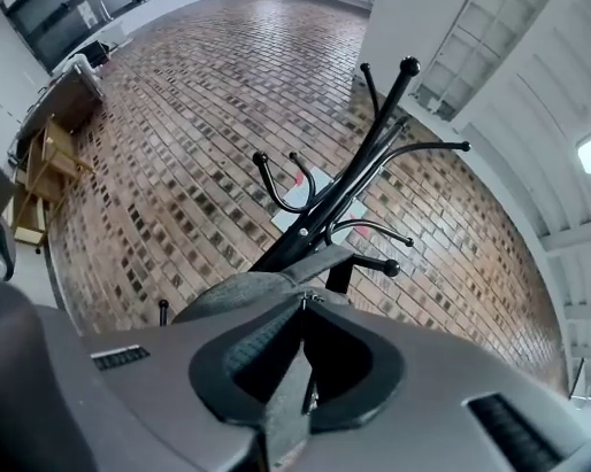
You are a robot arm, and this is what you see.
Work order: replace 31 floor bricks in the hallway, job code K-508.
Tell me: the surface at [276, 140] or the spot at [244, 294], which is nearer the camera? Tell me briefly.
=> The spot at [244, 294], it seems.
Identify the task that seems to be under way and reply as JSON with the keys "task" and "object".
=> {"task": "hanging an item on a rack or taking it off", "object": "grey item by the gripper"}
How far back from the surface at [330, 209] is the surface at [225, 199] along the optical axis? (in mm) Tell me briefly.
=> 422 mm, approximately.
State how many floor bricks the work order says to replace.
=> 31 bricks
Measure how far the spot at [244, 294] and the surface at [276, 140] are from each other. (in mm) Tell me briefly.
=> roughly 763 mm
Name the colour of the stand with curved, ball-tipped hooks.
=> Black
Tell me the distance from the viewpoint to the surface at [322, 173]. (in mm) Tell me briefly.
=> Roughly 693 mm.
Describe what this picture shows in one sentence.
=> A wide-angle view from a gripper shows a black stand with curved, ball-tipped hooks on a brick-patterned floor, with wooden furniture off to the left and white walls around the room.
